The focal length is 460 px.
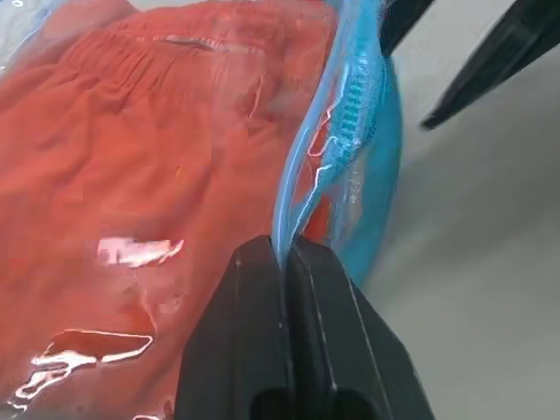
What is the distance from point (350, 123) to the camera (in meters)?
0.108

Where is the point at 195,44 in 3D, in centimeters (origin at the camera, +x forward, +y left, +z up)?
(17.0, 3.2, 6.2)

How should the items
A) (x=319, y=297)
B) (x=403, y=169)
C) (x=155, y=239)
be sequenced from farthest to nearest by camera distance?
(x=403, y=169) > (x=155, y=239) > (x=319, y=297)

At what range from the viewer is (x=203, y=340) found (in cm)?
6.2

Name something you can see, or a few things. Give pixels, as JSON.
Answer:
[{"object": "clear plastic pouch", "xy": [110, 249]}]

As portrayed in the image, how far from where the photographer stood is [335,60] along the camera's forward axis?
11.7 centimetres

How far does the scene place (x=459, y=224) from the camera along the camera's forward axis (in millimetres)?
181

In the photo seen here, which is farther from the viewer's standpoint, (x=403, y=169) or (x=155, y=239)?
(x=403, y=169)

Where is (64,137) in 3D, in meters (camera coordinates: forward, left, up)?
(0.157, 0.077, 0.026)

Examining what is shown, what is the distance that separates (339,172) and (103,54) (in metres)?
0.121

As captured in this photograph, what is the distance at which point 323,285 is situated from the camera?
72 mm

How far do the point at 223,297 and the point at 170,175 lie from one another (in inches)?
3.41

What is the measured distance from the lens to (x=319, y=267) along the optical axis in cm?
7.6

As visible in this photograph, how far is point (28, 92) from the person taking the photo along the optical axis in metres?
0.169

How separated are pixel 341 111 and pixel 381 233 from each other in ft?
0.264

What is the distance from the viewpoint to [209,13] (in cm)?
17.9

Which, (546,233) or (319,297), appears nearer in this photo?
(319,297)

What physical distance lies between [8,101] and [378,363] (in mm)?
170
